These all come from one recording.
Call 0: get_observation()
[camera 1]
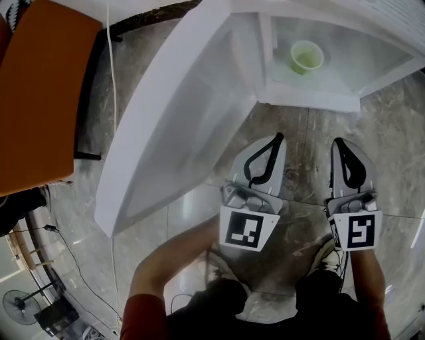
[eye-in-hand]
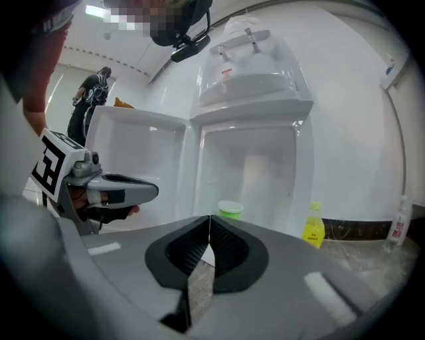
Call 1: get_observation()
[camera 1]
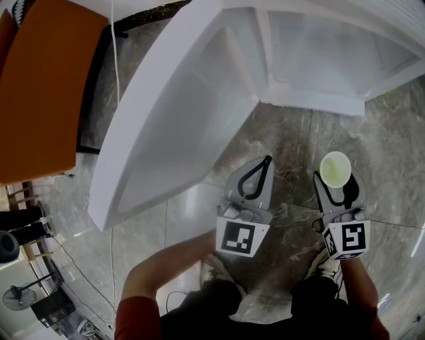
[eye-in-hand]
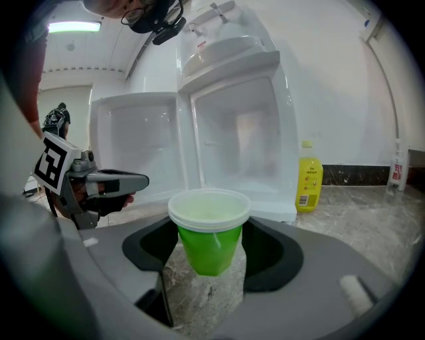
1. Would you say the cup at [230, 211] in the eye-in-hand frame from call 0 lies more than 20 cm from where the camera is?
yes
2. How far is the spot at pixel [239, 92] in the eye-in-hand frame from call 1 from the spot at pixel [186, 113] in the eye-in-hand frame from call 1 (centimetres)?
Somewhere around 17.3 cm.
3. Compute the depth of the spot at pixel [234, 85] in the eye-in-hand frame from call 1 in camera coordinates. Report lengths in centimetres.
It's about 22.0 cm away.
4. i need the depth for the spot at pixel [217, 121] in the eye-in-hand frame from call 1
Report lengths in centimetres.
36.0 cm, roughly.
